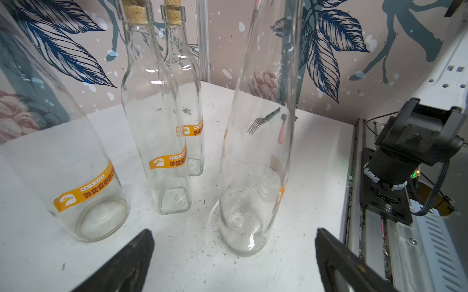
How far is it, along the gripper's heading, from the fingertips to the large bottle at pixel (51, 147)?
7.4 cm
Distance from the end of the fingers to the thin orange label at pixel (190, 130), please.
20.7 cm
What is the two-direction offset between the gripper axis and the large bottle at pixel (51, 147)?
17.1 cm to the left; 1.5 cm up
